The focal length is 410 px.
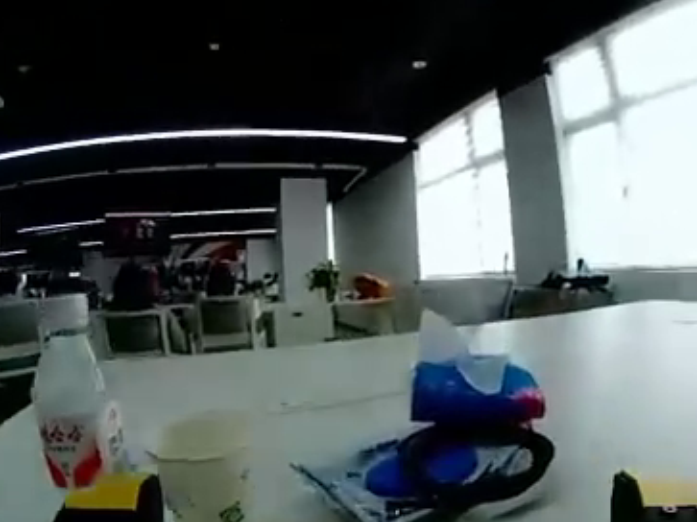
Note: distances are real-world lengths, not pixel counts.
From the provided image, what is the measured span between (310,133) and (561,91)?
283.9cm

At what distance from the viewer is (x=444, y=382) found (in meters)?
0.379

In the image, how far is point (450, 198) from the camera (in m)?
4.616

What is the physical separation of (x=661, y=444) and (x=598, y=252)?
269.4 cm

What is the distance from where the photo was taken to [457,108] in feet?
14.344

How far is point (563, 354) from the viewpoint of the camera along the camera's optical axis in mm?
744

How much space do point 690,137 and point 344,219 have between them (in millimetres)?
5025

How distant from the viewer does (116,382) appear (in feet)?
2.455

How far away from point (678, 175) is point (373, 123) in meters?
3.764

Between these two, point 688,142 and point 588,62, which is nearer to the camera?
point 688,142

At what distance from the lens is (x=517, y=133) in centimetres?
333.8

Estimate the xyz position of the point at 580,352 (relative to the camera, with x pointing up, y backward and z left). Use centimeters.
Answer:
(-18.9, -74.4, -48.8)

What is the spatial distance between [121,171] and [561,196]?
559.4 centimetres

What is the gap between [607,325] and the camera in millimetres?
1068

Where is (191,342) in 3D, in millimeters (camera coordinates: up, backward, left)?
(-581, -2825, 1181)

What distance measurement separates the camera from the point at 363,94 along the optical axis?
418.1cm

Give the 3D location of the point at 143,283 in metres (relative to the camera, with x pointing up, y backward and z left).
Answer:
(-0.120, -2.399, 1.337)

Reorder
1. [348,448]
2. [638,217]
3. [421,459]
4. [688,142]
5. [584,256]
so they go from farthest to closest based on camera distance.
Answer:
[584,256] > [638,217] > [688,142] > [348,448] > [421,459]

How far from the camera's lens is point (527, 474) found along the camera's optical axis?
9.77 inches

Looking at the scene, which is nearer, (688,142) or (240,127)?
(688,142)

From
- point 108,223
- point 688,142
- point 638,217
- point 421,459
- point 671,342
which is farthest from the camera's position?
point 108,223

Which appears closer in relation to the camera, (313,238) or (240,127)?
(240,127)

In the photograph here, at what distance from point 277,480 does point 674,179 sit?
259.1 cm
